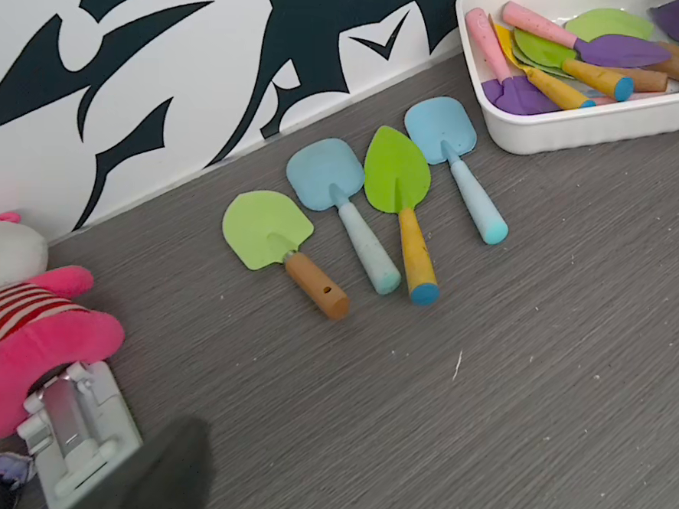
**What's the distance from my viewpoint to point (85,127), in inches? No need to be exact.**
22 inches from the camera.

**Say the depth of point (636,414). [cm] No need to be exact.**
Roughly 38 centimetres.

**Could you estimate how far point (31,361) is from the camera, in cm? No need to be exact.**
That's 47 centimetres.

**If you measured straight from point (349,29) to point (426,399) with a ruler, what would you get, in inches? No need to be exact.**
It's about 16 inches.

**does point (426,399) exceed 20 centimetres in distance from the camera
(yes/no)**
yes

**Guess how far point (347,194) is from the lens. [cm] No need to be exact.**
About 55 centimetres.

